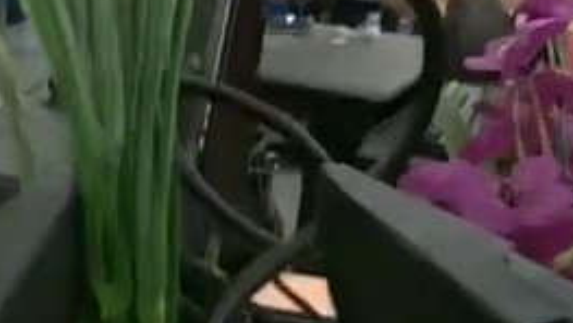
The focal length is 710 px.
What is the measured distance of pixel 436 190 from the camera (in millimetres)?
237

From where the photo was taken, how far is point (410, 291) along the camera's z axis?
0.280 feet

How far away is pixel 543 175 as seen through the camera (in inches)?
9.51

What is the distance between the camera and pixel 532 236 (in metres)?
0.23

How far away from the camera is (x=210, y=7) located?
0.30m

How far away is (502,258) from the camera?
0.268 ft

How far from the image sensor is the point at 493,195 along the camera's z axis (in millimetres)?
237

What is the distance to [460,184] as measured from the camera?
0.24m

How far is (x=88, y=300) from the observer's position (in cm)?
10.9

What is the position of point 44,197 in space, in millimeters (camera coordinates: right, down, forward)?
(-32, 5, 90)

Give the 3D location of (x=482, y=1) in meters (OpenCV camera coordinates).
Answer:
(0.090, -0.076, 0.348)

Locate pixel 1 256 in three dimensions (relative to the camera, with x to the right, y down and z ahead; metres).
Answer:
(-0.030, 0.010, 0.072)
